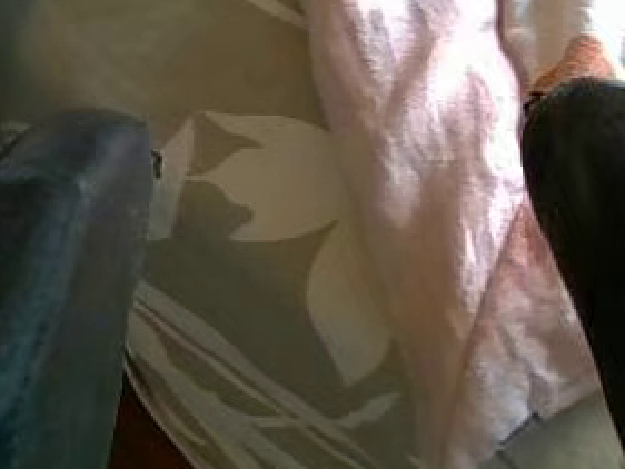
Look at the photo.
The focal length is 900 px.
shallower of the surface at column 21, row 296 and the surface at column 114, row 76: the surface at column 21, row 296
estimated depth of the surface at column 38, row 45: 245 millimeters
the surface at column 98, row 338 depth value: 76 millimeters
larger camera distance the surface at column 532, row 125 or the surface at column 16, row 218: the surface at column 532, row 125
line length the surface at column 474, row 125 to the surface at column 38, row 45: 133 millimeters
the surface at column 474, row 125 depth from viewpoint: 177 millimeters
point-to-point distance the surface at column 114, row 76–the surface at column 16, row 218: 173 millimeters
